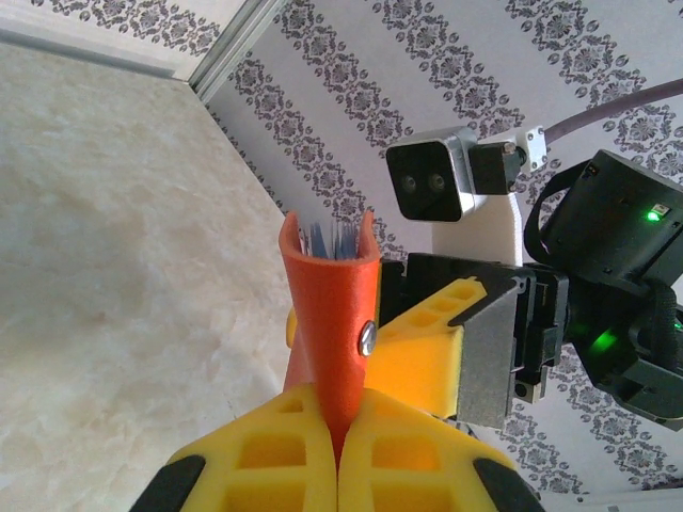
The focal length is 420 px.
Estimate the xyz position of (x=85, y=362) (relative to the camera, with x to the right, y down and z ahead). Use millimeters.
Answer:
(-198, 82, 331)

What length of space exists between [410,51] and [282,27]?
0.233 metres

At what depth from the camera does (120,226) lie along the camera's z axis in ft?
1.432

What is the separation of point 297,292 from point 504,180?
5.97 inches

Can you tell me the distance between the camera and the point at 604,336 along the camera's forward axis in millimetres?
247

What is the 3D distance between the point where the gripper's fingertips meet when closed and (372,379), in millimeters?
54

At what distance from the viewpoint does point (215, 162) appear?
0.645 meters

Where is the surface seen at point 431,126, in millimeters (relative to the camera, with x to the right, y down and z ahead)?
(153, -209, 657)

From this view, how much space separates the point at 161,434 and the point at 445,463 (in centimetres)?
34.0

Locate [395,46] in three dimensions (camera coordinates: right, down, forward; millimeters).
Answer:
(95, -334, 653)

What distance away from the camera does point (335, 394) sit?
7.6 cm

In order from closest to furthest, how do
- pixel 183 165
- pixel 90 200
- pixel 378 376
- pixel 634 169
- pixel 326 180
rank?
pixel 378 376 < pixel 634 169 < pixel 90 200 < pixel 183 165 < pixel 326 180

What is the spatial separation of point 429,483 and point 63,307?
37.1cm

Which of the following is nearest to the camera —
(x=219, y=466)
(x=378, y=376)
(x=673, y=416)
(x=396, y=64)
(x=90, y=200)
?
(x=219, y=466)

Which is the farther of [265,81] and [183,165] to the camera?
[265,81]

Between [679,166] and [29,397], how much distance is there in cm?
73.8

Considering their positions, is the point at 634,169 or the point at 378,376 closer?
the point at 378,376

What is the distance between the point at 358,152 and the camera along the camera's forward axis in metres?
0.714

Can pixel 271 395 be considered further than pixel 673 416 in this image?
Yes

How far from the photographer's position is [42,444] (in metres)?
0.279

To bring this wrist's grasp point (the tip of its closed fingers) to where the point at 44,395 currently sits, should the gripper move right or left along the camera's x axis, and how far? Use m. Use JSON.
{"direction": "left", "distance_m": 0.208}

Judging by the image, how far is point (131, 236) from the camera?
441mm

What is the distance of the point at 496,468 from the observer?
6.1cm

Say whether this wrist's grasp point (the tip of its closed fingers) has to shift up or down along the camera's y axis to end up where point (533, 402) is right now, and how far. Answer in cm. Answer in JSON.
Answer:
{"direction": "down", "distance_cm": 3.0}

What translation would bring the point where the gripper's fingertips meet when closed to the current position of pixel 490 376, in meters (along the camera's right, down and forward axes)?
(0.058, 0.010, 0.064)

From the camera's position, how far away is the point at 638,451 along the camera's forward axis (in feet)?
2.080

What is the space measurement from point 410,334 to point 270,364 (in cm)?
36.1
